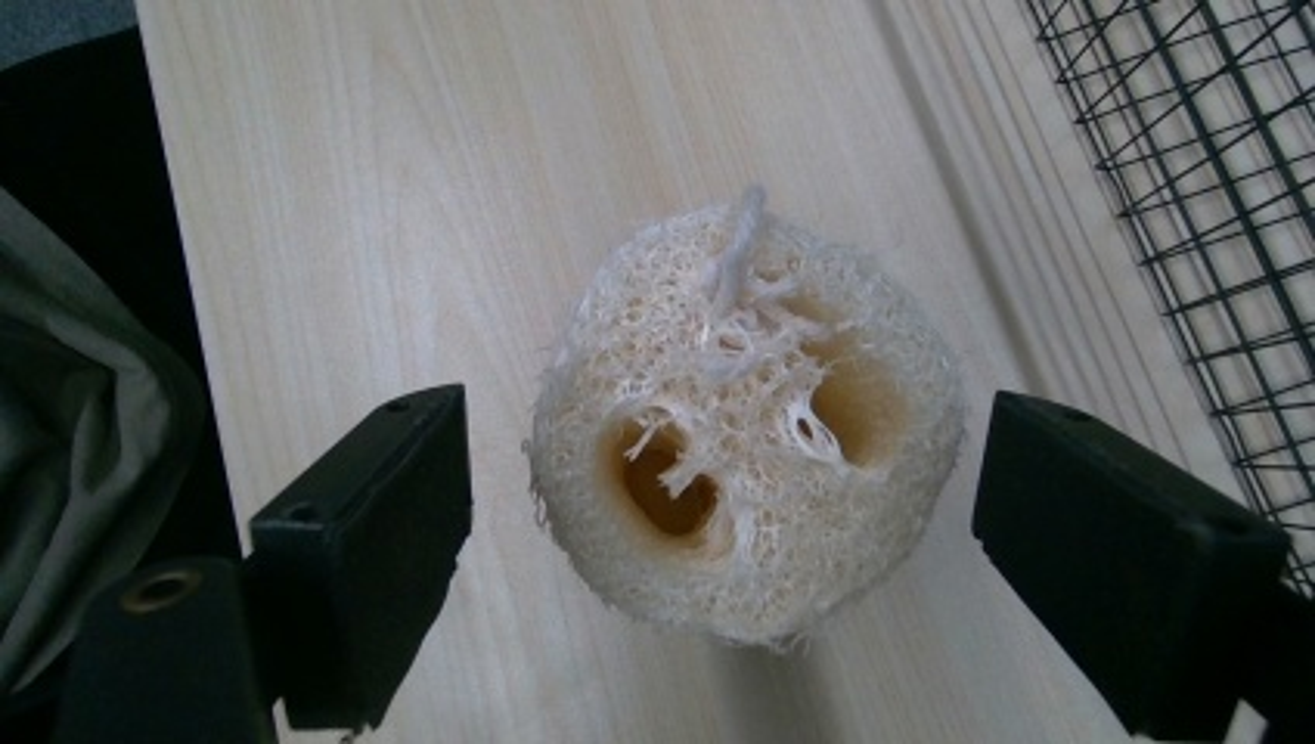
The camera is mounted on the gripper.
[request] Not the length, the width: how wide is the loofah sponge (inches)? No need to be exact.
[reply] 2 inches
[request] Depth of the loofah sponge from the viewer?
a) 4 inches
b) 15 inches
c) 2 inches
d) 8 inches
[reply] a
